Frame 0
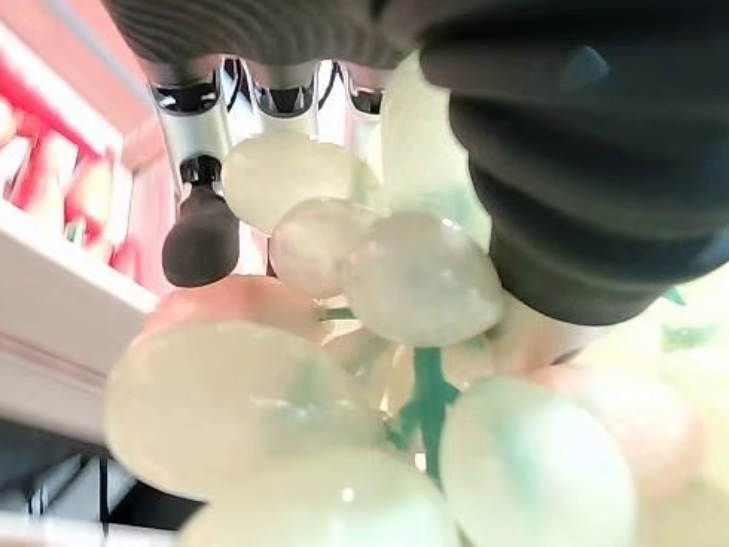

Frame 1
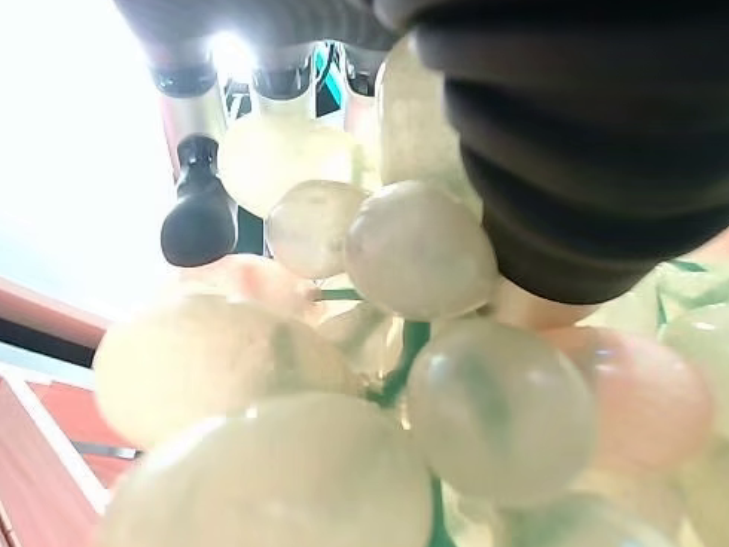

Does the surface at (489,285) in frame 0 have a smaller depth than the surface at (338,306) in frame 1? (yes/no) yes
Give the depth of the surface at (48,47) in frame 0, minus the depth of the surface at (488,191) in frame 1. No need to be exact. 41 centimeters
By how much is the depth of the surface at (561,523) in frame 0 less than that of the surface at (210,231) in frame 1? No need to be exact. 4 centimeters
